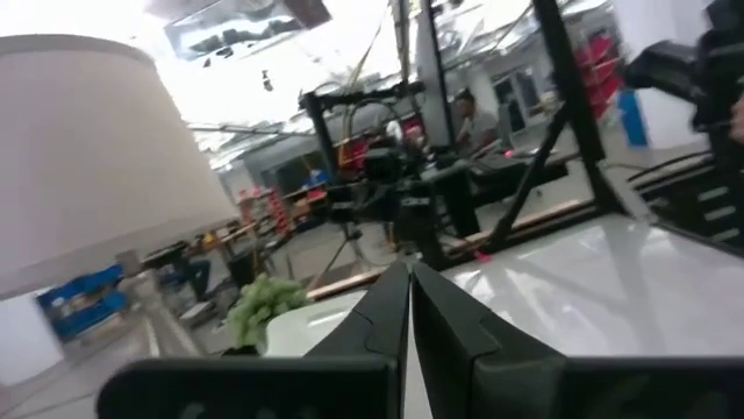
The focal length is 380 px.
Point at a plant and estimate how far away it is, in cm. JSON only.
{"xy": [265, 310], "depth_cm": 61.2}
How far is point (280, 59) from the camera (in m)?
4.169
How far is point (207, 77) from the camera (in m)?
4.138
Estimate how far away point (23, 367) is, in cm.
357.9
